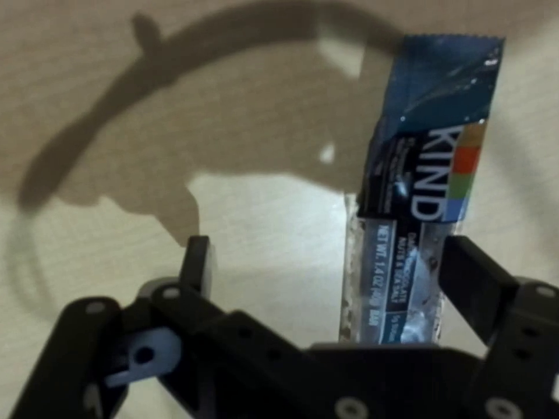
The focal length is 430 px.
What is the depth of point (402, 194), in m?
0.15
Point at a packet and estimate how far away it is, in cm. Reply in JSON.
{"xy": [428, 137], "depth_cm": 13.8}
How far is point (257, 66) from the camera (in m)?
0.15
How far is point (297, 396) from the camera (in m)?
0.07
